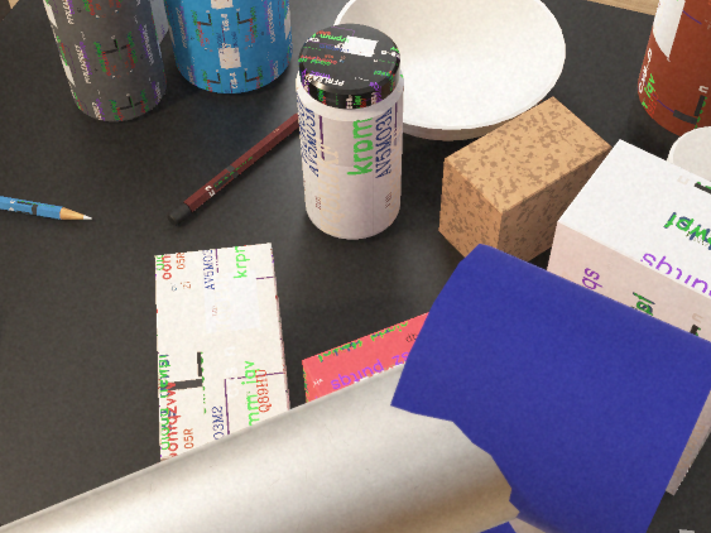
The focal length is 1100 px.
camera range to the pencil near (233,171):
72.8 cm
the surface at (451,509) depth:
23.1 cm
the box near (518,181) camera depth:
63.8 cm
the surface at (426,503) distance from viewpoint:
23.0 cm
